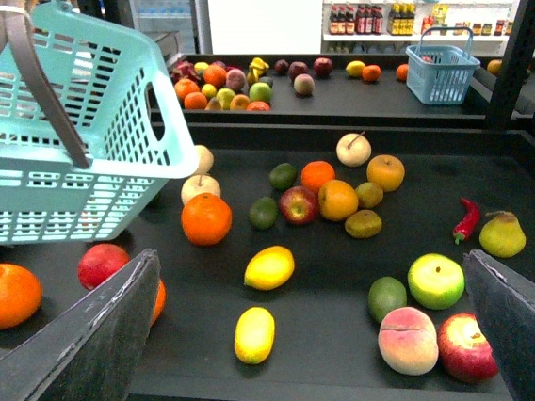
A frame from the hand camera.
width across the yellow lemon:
9.0 cm
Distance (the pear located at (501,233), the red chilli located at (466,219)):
9.5 cm
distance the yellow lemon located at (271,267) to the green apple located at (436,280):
25.5 cm
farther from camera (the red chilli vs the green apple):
the red chilli
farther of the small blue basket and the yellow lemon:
the small blue basket
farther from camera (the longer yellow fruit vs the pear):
the pear
